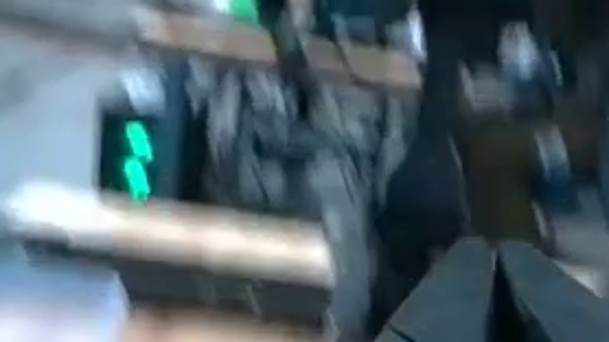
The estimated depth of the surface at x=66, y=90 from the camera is 3.839 m.
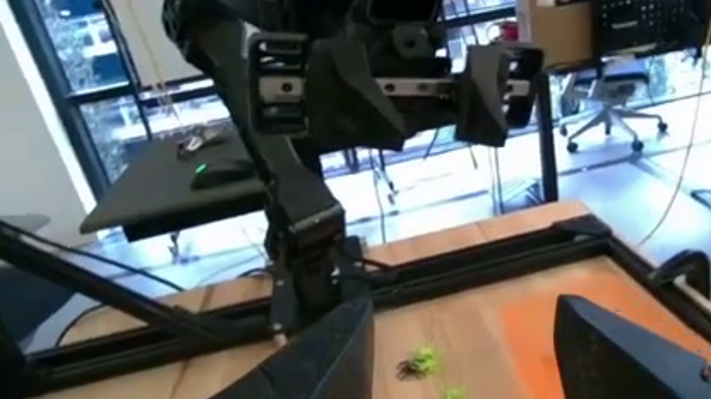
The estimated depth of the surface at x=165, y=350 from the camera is 0.679 m.
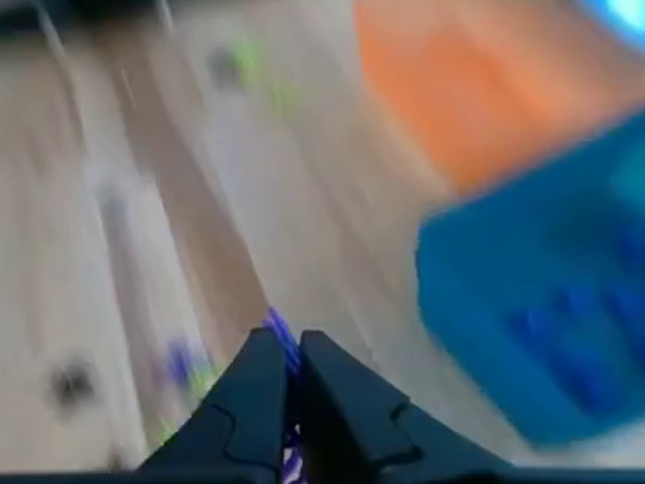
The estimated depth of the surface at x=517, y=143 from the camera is 0.424 m.
